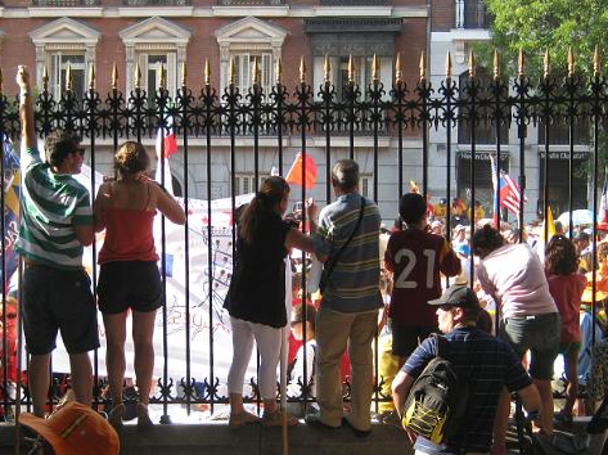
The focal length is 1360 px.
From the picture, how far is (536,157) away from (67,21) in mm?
15095

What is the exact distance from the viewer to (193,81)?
41.7 metres

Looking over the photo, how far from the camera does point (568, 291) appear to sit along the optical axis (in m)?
8.99

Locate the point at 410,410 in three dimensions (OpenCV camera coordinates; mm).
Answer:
(573, 984, 7306)

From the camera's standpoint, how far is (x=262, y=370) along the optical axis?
28.0 ft

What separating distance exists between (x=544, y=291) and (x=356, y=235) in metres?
1.26

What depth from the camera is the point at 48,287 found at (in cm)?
839

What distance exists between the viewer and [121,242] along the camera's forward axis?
27.8 ft

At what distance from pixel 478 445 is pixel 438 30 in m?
36.7

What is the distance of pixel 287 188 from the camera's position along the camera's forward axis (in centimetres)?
845

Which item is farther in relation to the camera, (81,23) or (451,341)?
(81,23)

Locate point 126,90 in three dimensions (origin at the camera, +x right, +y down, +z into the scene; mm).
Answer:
(-5558, -4290, 42579)

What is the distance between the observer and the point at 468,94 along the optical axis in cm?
880

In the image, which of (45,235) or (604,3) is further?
(604,3)

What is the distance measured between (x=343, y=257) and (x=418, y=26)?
35272mm

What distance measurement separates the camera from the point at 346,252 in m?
8.49

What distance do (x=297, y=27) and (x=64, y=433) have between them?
38791 millimetres

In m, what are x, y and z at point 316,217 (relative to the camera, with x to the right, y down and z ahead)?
(0.09, -0.06, 9.09)

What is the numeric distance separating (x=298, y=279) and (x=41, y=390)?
3287 millimetres

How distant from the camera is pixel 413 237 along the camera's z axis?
28.2 ft

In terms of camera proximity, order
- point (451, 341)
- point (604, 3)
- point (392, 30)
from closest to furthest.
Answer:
point (451, 341), point (604, 3), point (392, 30)

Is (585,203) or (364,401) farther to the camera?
(585,203)

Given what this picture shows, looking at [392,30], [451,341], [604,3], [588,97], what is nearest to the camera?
[451,341]
